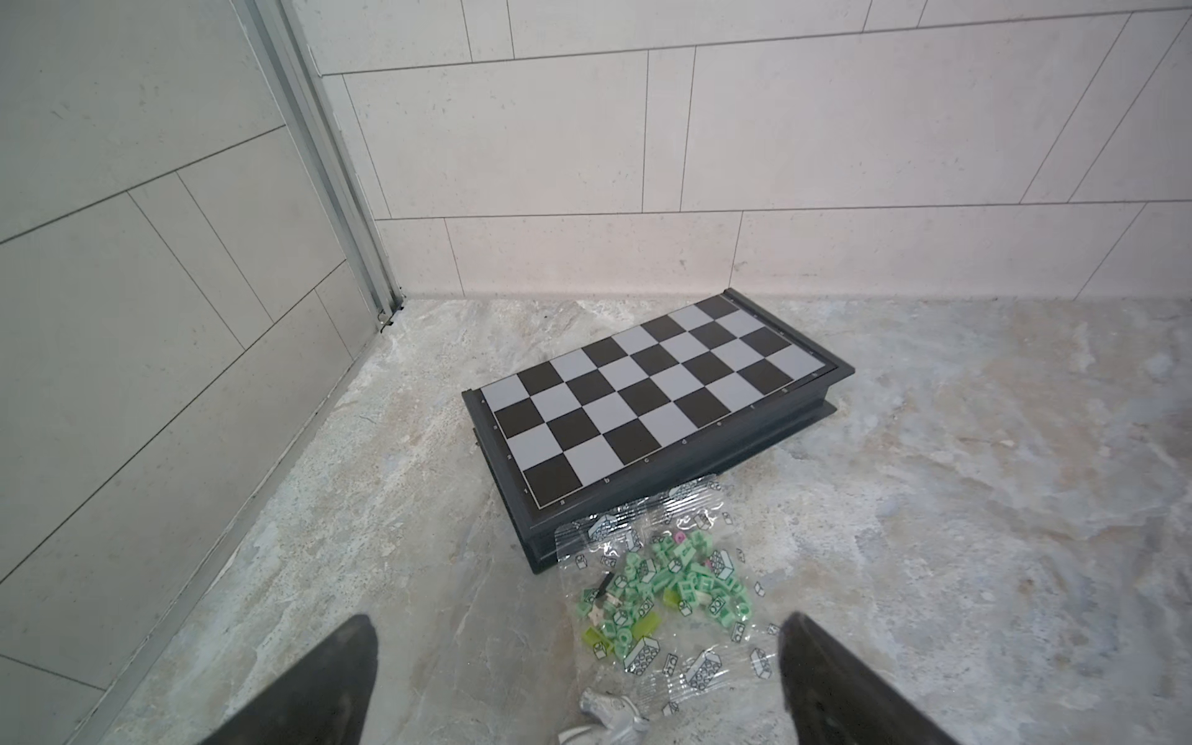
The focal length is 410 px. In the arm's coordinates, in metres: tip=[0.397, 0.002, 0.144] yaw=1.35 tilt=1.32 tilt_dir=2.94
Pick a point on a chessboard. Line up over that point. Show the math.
Chessboard: pixel (647, 410)
Spot straight below the gripper: below the picture
Error right in the picture ≈ 0.045 m
Error up in the picture ≈ 0.166 m
Picture right, in the arm's axes = (cos(yaw), sin(yaw)) = (cos(1.35), sin(1.35)) = (0.219, 0.976)
Picture up, in the arm's axes = (-sin(yaw), cos(yaw)) = (-0.976, 0.219)
Move = error right × picture right + error up × picture up = 0.045 × (0.219, 0.976) + 0.166 × (-0.976, 0.219) = (-0.152, 0.080) m
Target = tip + move = (0.397, 0.002) + (-0.152, 0.080) = (0.245, 0.082) m
Distance to move = √((-0.152)² + 0.080²) = 0.172 m
Lined up already (within 0.02 m)? 0.172 ≥ 0.02, so no
